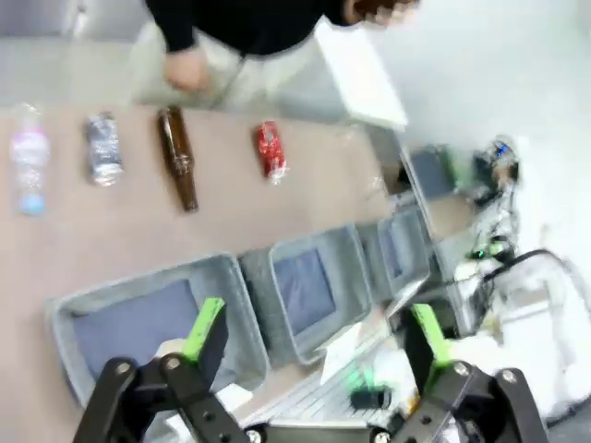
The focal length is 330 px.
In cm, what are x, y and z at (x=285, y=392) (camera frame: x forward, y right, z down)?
(61.3, -1.9, 33.2)

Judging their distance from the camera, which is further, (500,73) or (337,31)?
(500,73)

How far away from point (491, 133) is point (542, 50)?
3.472ft

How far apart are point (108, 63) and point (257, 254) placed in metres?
1.673

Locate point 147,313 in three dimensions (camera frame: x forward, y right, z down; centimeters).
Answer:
(47.9, -23.2, 13.6)

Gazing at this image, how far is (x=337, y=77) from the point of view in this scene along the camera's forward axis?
1.212 meters

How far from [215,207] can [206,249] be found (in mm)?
90

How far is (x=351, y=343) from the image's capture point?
2.260 ft

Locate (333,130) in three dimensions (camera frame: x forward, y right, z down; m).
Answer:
(1.058, 0.125, -0.313)

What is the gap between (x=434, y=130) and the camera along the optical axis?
3211mm

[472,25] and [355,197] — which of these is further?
[472,25]

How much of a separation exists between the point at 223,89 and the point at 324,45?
2.310 feet

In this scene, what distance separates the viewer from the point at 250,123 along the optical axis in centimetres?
78.7

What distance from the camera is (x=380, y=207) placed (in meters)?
1.113

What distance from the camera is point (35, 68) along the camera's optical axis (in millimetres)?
1194

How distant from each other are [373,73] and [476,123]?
1990 mm

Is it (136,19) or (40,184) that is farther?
(136,19)

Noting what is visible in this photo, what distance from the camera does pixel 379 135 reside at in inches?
128.85

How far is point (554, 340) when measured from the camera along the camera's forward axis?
1.385 meters

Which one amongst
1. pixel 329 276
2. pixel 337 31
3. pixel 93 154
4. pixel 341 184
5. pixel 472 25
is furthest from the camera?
pixel 472 25

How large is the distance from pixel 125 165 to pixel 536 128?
3363 millimetres

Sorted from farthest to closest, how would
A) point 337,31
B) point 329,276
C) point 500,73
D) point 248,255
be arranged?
point 500,73
point 337,31
point 329,276
point 248,255

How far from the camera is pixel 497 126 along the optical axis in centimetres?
277.8
